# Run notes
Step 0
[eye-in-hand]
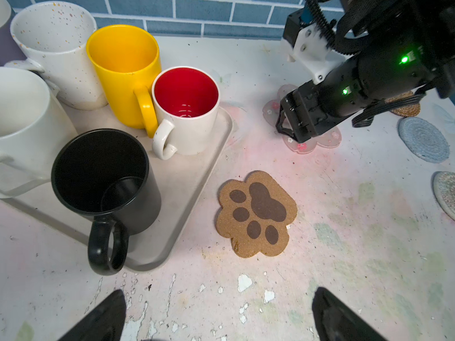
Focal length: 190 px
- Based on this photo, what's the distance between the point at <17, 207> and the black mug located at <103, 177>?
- It comes to 4.6 inches.
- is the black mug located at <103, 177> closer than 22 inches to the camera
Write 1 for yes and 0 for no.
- 1
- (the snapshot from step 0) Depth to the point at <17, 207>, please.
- Depth: 8.9 inches.
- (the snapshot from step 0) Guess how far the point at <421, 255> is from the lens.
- Approximately 12.3 inches.
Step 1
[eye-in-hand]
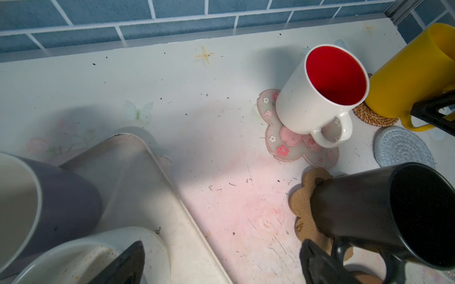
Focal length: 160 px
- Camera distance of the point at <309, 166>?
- Looks like 9.7 inches.
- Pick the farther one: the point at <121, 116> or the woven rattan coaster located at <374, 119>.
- The woven rattan coaster located at <374, 119> is the more distant one.
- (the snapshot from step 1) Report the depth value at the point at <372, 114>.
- I'd estimate 11.1 inches.
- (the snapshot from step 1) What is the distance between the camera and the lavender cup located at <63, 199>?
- Looks like 5.4 inches.
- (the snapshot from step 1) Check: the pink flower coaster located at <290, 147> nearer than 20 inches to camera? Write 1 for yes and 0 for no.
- 1
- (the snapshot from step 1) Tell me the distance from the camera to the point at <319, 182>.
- 9.4 inches.
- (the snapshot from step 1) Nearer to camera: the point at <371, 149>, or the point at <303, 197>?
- The point at <303, 197>, by the look of it.
